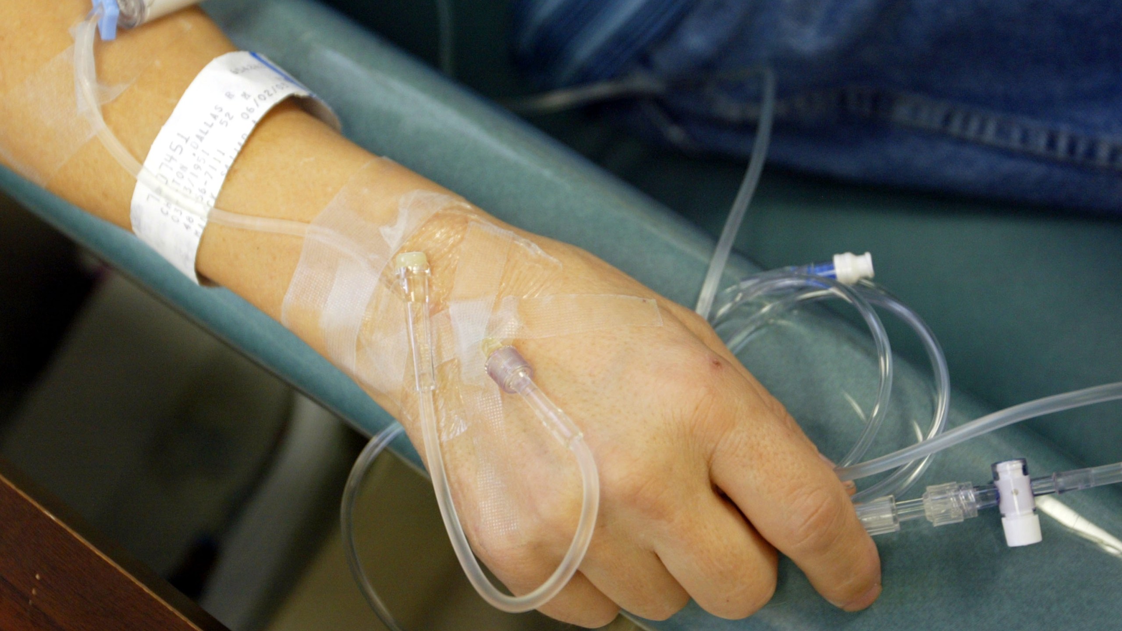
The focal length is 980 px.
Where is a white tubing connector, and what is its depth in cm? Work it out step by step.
Position in the image: (1017, 503)
Endpoints: (1008, 460), (1024, 544)
Span in the image = √((1024 − 1008)² + (544 − 460)²) = 86 px
Real span ≈ 2.3 cm
Depth = focal length × real span / span in the image = 980 × 2.3 / 86 = 26.2 cm
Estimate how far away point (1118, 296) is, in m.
0.365
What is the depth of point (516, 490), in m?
0.254
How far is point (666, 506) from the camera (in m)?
0.248
